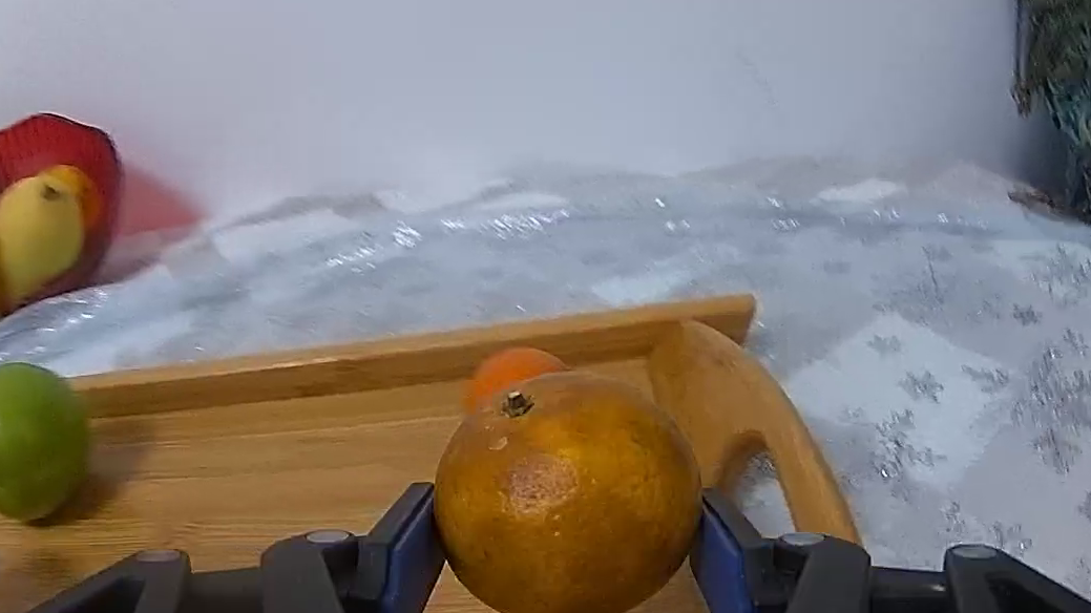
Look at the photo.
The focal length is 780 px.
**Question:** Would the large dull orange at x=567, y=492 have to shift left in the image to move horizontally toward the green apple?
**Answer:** Yes.

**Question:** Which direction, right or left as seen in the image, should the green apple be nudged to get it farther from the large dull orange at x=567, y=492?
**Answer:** Left.

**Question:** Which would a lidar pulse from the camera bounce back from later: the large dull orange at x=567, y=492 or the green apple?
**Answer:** The green apple.

